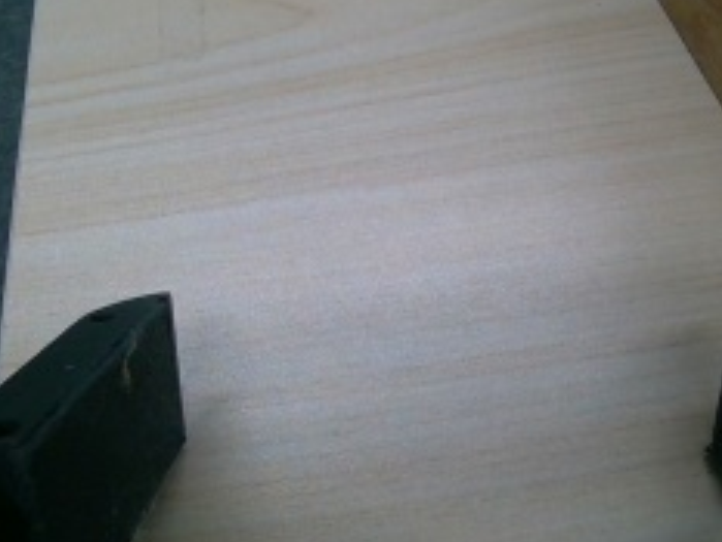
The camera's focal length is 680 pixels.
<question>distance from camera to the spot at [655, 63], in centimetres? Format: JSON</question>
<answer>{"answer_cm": 13.6}</answer>
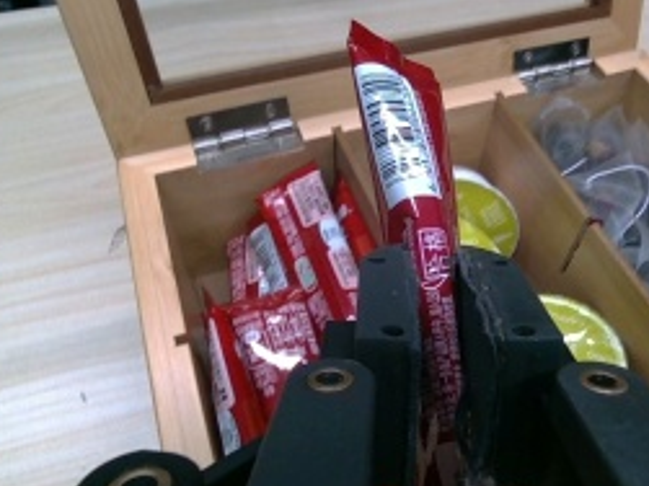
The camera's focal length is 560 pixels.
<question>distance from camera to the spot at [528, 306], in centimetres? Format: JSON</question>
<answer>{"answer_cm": 8.2}</answer>
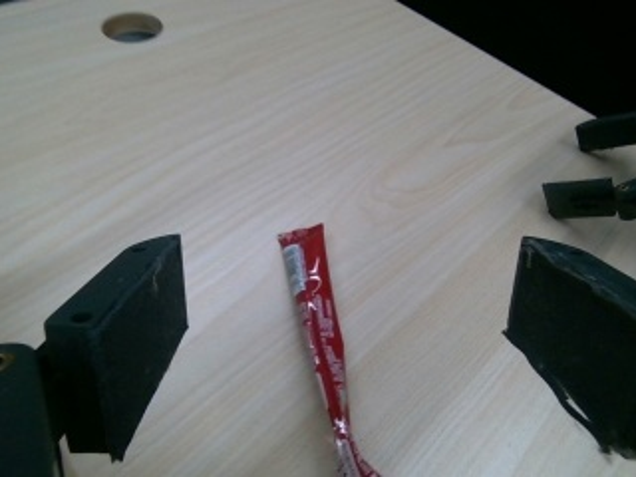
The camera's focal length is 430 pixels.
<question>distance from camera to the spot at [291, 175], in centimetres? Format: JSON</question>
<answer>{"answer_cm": 28.7}</answer>
